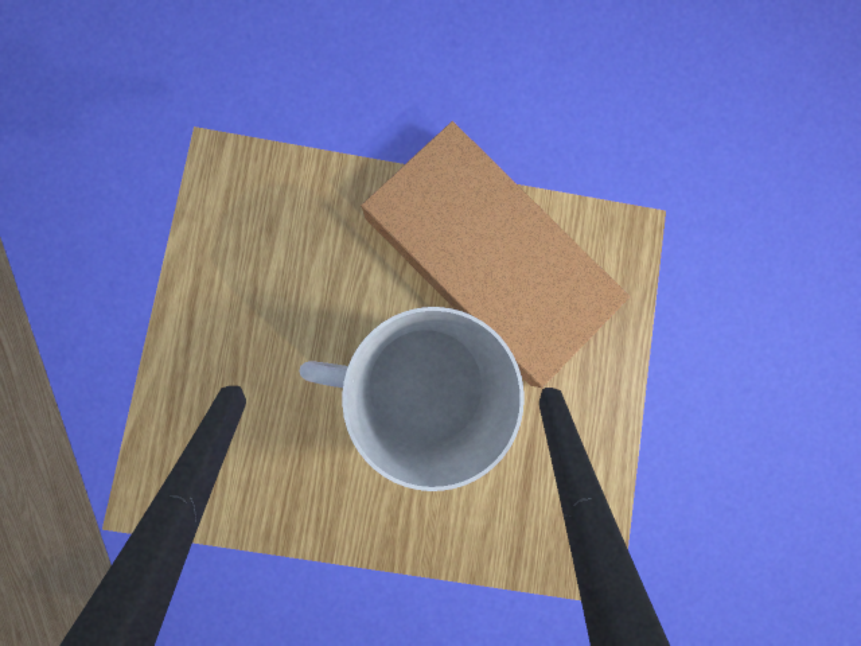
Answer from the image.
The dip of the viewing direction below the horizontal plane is 84 deg.
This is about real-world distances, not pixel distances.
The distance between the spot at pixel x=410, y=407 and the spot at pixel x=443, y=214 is 13.8 centimeters.
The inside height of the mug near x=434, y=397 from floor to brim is 10.5 centimeters.
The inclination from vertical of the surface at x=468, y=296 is 90 deg.
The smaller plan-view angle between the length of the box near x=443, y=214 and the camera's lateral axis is 45 deg.
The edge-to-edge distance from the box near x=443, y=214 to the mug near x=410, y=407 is 1.2 centimeters.
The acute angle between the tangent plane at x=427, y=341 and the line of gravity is 90 deg.
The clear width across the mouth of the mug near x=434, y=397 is 8.4 centimeters.
